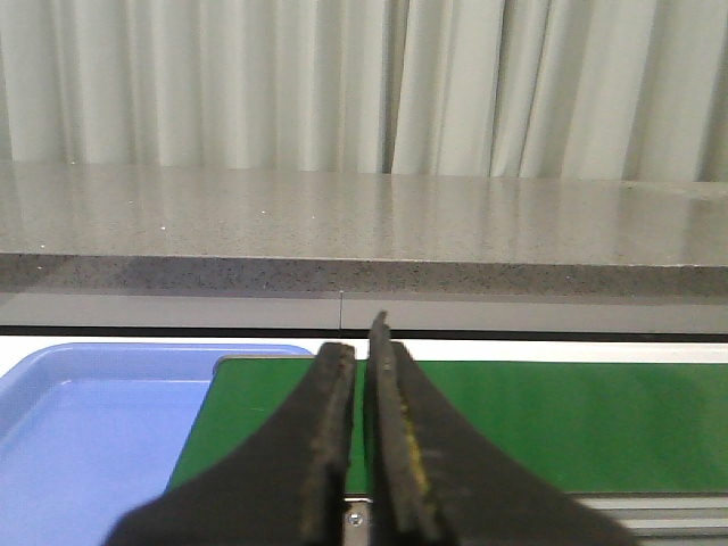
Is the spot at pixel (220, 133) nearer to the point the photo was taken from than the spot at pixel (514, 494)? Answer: No
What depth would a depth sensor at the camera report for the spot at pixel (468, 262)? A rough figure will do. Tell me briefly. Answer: Estimated at 61 cm.
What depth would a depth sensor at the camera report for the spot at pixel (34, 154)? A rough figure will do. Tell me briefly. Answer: Somewhere near 112 cm.
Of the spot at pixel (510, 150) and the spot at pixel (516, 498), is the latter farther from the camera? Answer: No
